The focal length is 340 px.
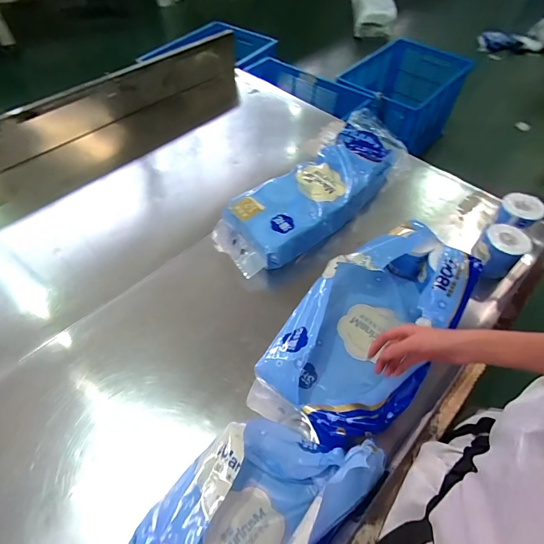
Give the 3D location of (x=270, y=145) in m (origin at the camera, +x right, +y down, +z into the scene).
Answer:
(-0.005, -0.455, 1.245)

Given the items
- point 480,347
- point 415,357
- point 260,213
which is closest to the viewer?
point 480,347

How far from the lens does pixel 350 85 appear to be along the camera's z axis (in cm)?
179.3

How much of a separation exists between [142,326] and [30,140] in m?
0.830

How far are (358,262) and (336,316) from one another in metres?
0.146

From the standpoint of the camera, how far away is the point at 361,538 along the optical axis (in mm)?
490

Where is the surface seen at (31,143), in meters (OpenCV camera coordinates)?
(-0.814, -0.434, 1.166)

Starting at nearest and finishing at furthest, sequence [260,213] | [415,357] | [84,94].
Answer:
[415,357] → [260,213] → [84,94]

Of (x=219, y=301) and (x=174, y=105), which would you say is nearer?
(x=219, y=301)

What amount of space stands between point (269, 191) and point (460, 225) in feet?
1.944

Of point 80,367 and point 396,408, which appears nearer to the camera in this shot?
point 396,408

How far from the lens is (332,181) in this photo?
98.6cm

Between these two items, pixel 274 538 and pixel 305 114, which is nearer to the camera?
pixel 274 538

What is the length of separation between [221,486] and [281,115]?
50.22 inches

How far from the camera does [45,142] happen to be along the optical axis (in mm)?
1210

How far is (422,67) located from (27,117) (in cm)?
211.5

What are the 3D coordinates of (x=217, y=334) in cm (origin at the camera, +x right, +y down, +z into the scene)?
(-13.3, 15.5, 85.1)

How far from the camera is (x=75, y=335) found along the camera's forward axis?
80.6 cm

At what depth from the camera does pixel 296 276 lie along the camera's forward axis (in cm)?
97.9

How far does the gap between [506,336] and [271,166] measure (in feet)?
3.174

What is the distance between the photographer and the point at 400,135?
6.638 feet

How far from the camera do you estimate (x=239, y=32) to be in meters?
2.146

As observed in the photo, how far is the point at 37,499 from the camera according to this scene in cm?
66.4
